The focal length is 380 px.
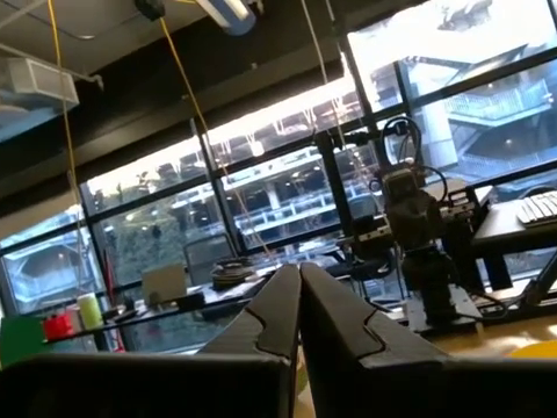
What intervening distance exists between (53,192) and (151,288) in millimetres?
1852

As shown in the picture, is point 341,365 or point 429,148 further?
point 429,148

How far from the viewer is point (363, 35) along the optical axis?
10.310ft

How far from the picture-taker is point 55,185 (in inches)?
138.10

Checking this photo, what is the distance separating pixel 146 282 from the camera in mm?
2446

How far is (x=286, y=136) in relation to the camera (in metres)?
3.292

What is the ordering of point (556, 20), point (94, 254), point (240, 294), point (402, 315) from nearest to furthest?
point (402, 315)
point (240, 294)
point (556, 20)
point (94, 254)

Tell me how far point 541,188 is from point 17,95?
4041 mm

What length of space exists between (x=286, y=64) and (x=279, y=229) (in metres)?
1.390

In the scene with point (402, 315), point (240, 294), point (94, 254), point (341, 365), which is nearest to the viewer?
point (341, 365)

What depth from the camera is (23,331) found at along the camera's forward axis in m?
3.195

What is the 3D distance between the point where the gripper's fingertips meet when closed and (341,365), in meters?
0.046

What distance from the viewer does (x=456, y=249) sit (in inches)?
43.83

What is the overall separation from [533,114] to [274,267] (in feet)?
7.641

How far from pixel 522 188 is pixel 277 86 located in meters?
2.111

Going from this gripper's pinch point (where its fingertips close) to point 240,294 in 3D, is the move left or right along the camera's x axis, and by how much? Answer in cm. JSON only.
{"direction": "left", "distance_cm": 21.1}

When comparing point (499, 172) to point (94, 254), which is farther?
point (94, 254)

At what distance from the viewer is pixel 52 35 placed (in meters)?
2.795

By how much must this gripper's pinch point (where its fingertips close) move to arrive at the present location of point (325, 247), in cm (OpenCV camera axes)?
(39.7, 31.8, 317.2)

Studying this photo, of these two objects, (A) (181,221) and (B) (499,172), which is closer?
(B) (499,172)

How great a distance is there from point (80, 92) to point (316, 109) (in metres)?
2.155

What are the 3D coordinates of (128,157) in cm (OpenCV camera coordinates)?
(-141.4, -48.4, 347.6)

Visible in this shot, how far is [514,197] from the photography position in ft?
9.840

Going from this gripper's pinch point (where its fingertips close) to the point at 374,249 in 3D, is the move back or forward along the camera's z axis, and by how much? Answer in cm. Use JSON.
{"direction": "forward", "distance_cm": 45.9}

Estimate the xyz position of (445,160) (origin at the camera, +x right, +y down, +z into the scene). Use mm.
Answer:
(1347, -390, 3093)

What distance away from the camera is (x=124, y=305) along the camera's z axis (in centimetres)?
254.0

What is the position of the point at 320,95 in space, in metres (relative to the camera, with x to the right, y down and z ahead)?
(0.355, -0.960, 3.215)
